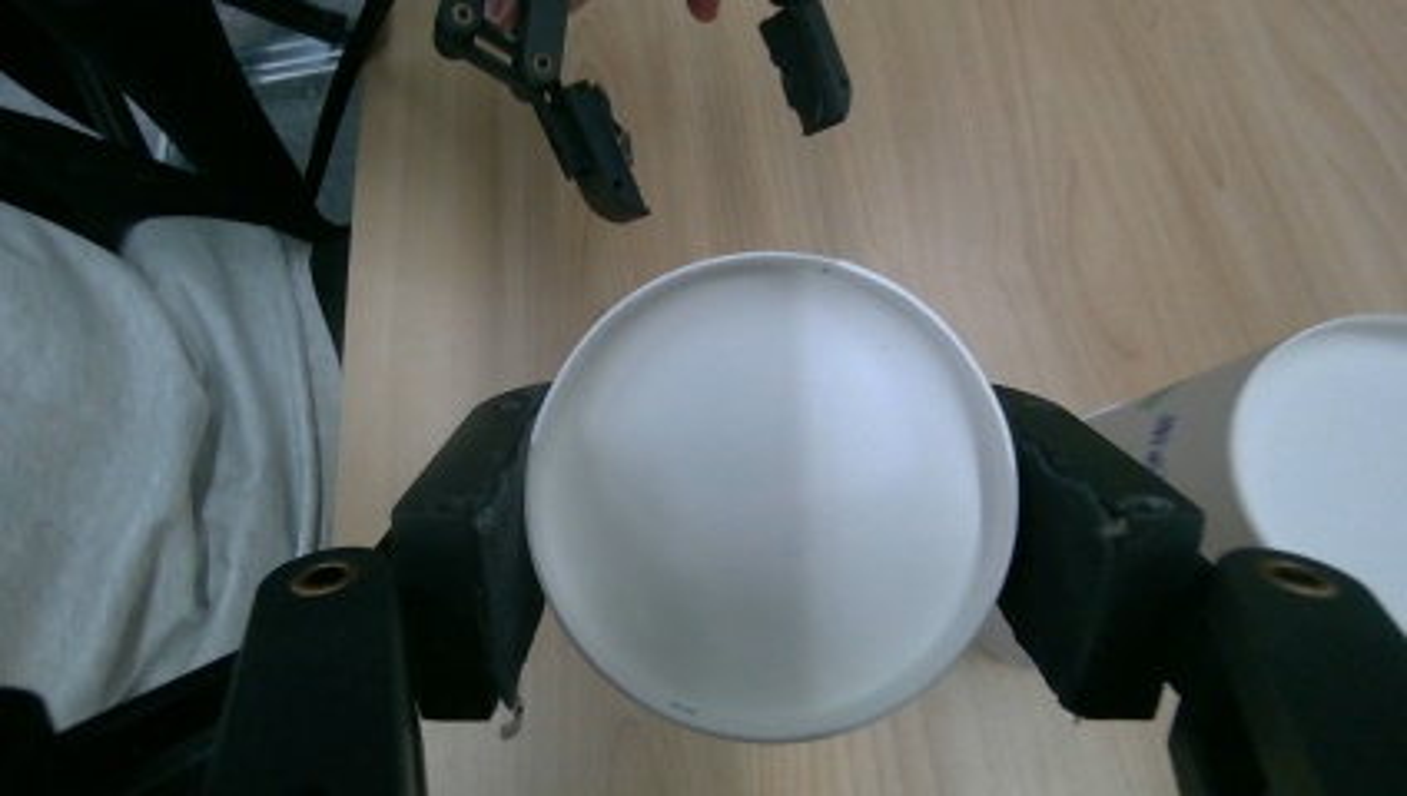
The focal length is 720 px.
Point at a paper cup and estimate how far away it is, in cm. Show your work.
Location: (774, 465)
Endpoints: (529, 495), (1013, 495)
Span in pixels = 1013 - 529 = 484 px
Physical span ~ 5.2 cm
Depth = focal length * physical span / span in pixels = 720 * 5.2 / 484 = 7.7 cm
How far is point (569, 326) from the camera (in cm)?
33.4
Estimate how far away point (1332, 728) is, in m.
0.049
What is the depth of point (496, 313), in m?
0.341
